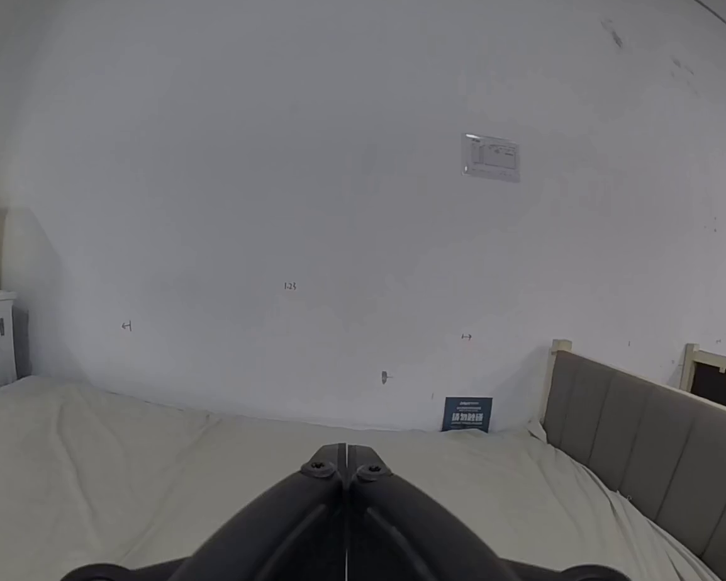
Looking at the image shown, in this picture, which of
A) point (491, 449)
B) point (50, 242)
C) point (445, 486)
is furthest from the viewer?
point (50, 242)

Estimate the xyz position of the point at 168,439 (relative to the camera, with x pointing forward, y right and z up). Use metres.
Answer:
(0.852, -0.546, -0.419)

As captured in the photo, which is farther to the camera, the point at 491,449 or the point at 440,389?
the point at 440,389

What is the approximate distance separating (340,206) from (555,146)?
86.8 centimetres

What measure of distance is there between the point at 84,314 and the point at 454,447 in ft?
4.835

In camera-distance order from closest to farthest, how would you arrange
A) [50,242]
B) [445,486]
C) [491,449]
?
[445,486] < [491,449] < [50,242]

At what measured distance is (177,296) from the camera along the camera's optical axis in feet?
3.825

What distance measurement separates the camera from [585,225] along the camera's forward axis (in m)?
1.202

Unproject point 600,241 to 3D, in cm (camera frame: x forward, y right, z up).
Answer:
(120.5, 93.5, 19.5)

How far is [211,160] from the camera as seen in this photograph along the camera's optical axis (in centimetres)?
116.3

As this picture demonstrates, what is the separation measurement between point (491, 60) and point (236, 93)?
99.7 centimetres

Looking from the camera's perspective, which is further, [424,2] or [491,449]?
[424,2]

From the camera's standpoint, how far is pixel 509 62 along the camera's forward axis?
1.181 meters

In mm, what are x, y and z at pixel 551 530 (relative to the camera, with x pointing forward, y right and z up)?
(559, 392, -485)

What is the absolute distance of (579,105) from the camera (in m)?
1.194

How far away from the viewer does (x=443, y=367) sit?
3.914 feet

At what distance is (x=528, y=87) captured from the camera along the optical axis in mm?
1186

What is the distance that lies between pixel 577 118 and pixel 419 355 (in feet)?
3.786

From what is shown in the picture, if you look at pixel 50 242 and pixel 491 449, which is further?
pixel 50 242

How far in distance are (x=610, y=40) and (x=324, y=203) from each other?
1.637m

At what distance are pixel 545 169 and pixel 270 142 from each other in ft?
3.341

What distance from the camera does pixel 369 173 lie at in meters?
1.178

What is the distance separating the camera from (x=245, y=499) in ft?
2.132
